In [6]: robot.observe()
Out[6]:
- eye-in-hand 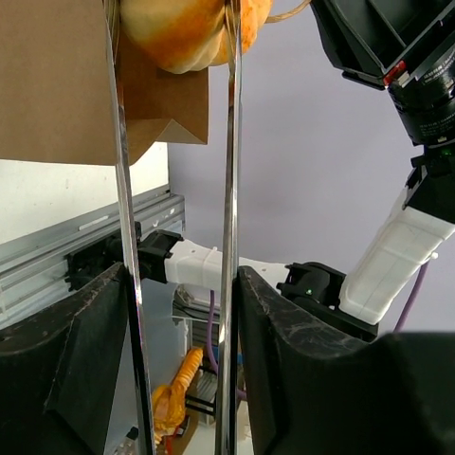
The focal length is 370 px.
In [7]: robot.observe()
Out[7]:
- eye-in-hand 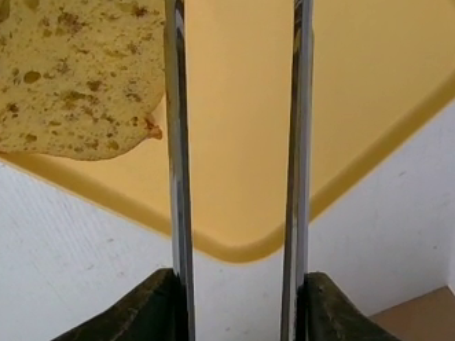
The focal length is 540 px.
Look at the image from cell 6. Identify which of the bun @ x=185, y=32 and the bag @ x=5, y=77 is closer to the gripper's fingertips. the bun
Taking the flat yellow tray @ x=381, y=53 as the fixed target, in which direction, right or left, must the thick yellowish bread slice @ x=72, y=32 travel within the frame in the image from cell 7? right
